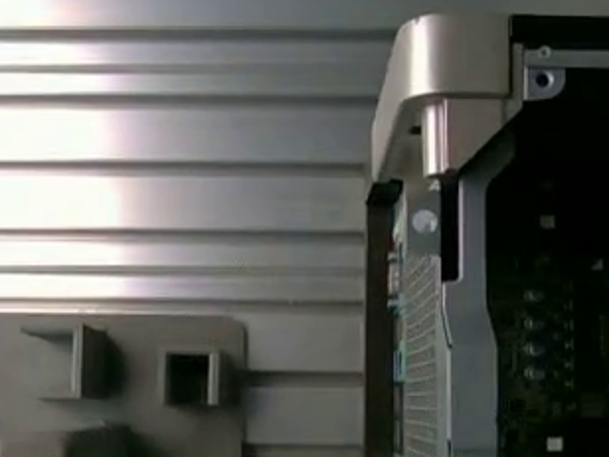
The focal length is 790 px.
What distance separates point (x=244, y=254) from the camera?
44.6 cm
Which one is farther, camera-wise: point (x=445, y=277) or point (x=78, y=400)?
point (x=78, y=400)
How far does point (x=42, y=262) lie from the point of view of this shot?
44.3 cm
Give the depth of point (x=56, y=366) relative to the camera.
42.3 cm
If I'm looking through this camera, how far away is point (x=141, y=147)?
45.9 cm
Depth reading at point (x=8, y=272)?
44.2 cm
Determine the distance from point (x=42, y=262) to point (x=78, y=400).
8.3 cm
